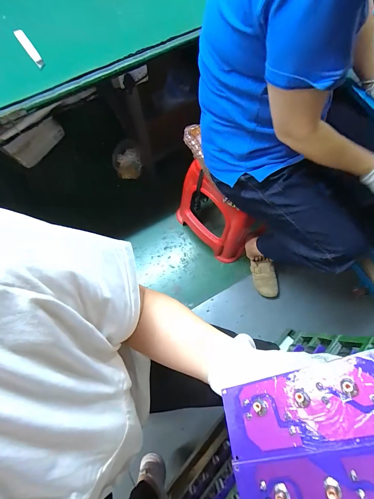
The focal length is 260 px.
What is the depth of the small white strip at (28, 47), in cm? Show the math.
Edge pixels: (15, 29), (43, 67)
Physical size ≈ 11.4 cm
Size in the image = √((43 − 15)² + (67 − 29)²) = 47 px
Depth = focal length × physical size ÷ size in the image = 260 × 11.4 ÷ 47 = 63.1 cm
